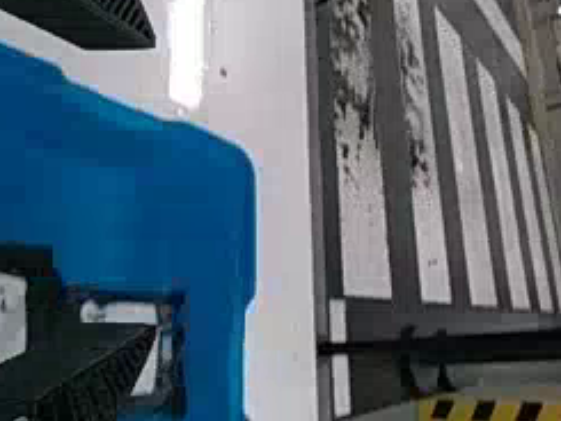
What's the distance to the point at (x=477, y=168) from the camera position? Reply in plain English. Depth: 3.72 m.
in the picture how much farther away the point at (x=349, y=17) is than the point at (x=239, y=330)
Reply in plain English. It's 2.09 m deeper.
How far back from the lens is the point at (x=179, y=307)? Reply in plain English. 0.39 m or so.
Estimate, in the real 3D scene, the distance from the point at (x=239, y=330) to the point at (x=92, y=303). Reply in plain English. That's roughly 0.10 m.
From the camera, how far is the point at (x=372, y=30)? Reply in plain English. About 2.66 m.
How far away does the point at (x=92, y=303) sit from the point where this was shot? Reply in plain English. I'd say 0.34 m.
Give the depth of the point at (x=374, y=312) relative to the camera. Reply in plain English. Approximately 2.12 m.
